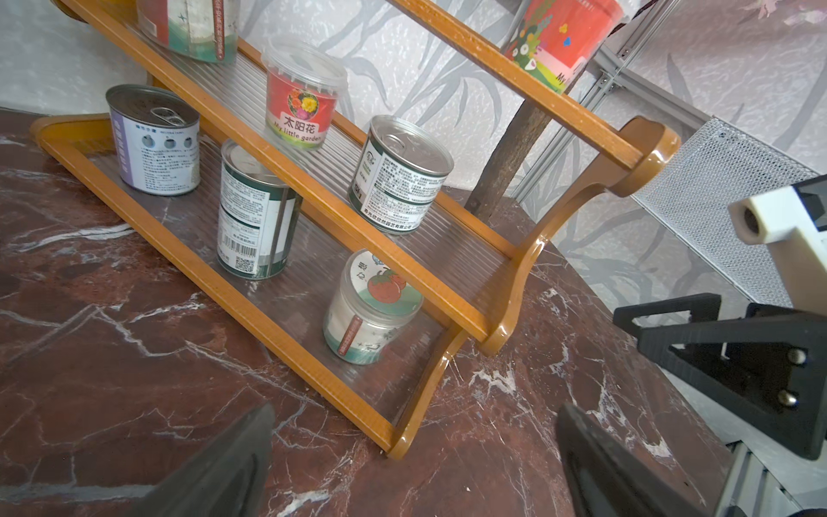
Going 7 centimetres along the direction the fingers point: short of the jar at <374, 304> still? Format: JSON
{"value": true}
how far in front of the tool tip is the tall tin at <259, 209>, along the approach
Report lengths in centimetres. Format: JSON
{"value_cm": 18.9}
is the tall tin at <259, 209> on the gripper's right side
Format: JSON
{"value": false}
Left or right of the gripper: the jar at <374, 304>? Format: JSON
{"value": "left"}
